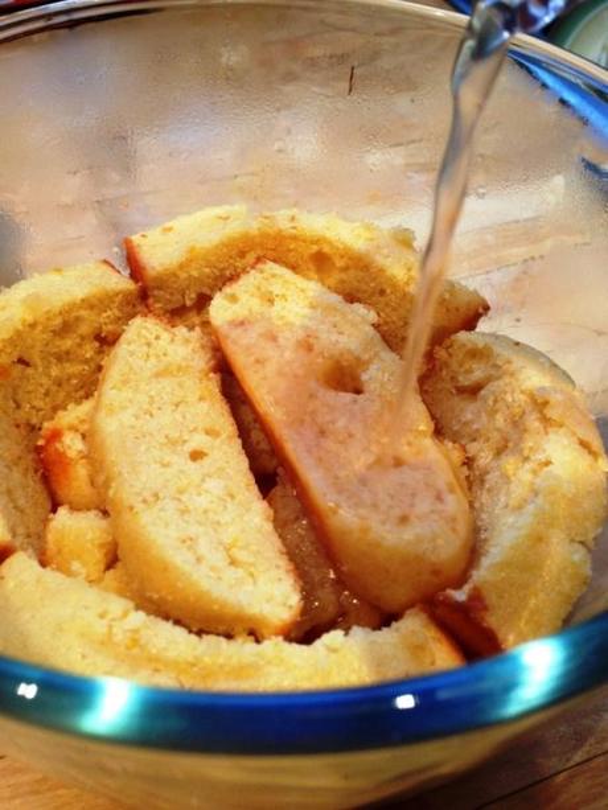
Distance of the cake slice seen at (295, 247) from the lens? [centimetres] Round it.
44 centimeters

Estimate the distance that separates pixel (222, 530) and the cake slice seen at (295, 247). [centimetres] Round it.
10 centimeters

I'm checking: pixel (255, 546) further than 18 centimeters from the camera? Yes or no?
yes

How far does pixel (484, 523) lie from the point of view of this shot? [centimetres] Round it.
39 centimeters

